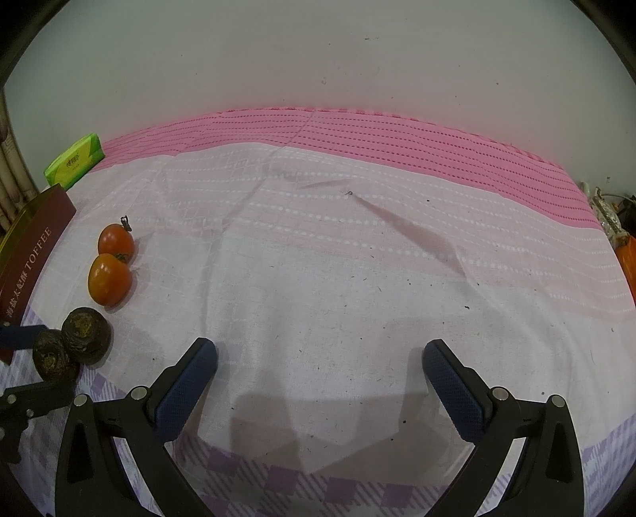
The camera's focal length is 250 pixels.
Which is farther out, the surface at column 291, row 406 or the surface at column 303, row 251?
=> the surface at column 303, row 251
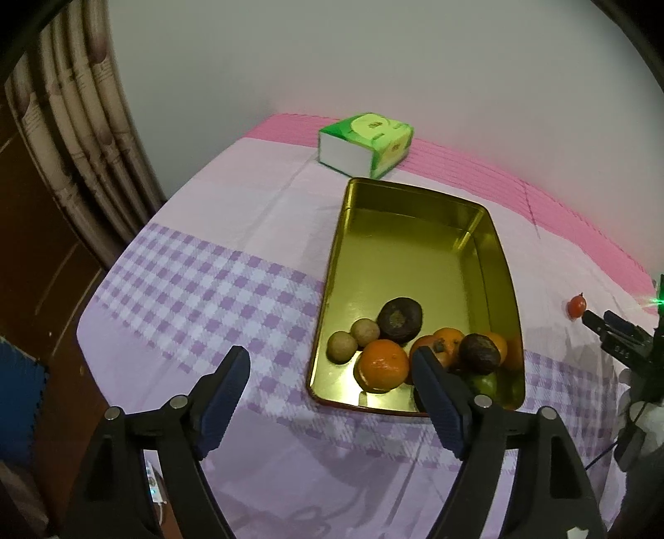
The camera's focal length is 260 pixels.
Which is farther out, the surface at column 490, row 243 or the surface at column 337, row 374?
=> the surface at column 490, row 243
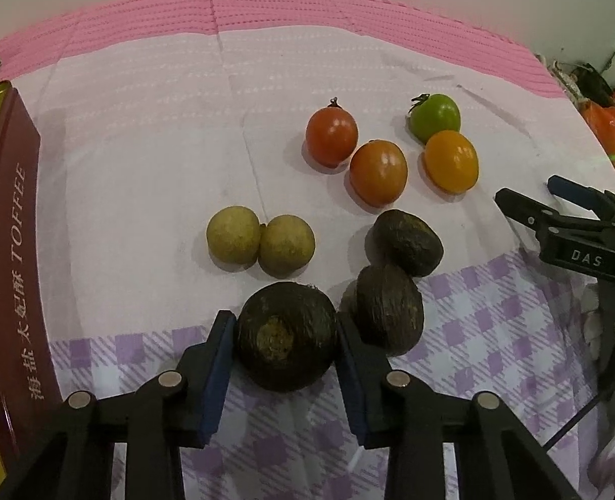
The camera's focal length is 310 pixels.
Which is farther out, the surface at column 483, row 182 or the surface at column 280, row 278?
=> the surface at column 483, row 182
